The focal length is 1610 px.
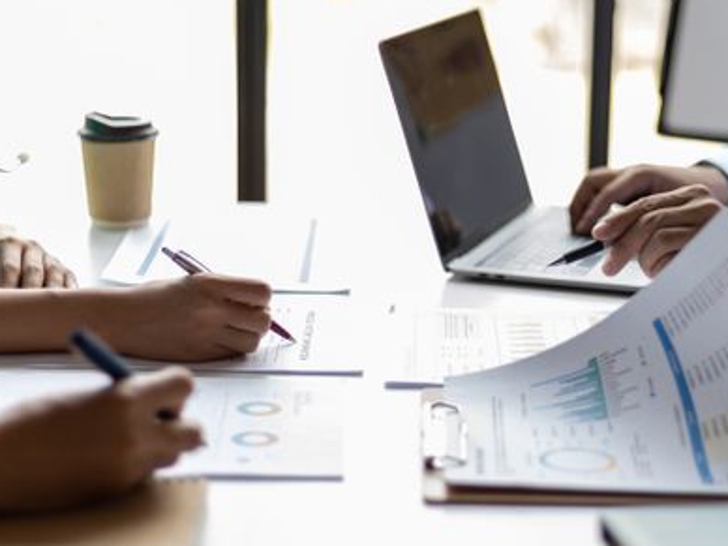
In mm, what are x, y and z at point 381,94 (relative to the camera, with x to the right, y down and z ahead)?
(36, -355, 3215)

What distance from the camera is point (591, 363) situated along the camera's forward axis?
1.35m

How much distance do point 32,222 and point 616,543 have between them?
1302 mm

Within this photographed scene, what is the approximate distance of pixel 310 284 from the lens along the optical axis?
178cm

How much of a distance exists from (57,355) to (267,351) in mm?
189

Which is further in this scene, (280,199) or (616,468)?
(280,199)

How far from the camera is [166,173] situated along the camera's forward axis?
321cm

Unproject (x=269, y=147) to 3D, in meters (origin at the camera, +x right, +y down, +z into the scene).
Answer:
(-0.18, -0.24, 3.10)

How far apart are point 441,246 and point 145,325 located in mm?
478

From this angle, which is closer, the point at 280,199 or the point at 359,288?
the point at 359,288

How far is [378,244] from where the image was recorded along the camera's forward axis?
198 centimetres

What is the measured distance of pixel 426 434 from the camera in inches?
50.6

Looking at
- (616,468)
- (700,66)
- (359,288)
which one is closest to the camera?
(616,468)

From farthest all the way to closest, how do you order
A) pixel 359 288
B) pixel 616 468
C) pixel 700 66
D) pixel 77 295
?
1. pixel 700 66
2. pixel 359 288
3. pixel 77 295
4. pixel 616 468

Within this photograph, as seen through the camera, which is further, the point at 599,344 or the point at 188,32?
the point at 188,32

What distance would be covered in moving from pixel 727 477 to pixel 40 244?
3.19ft

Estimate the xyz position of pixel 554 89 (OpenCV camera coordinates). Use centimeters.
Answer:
(37, -36, 311)

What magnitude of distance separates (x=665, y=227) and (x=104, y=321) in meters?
0.57

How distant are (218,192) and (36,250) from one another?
140 cm

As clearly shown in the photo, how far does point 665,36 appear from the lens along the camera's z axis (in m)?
2.89

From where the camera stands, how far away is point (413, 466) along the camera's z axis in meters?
1.23

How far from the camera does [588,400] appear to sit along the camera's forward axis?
1.30 metres

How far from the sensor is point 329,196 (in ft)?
10.5
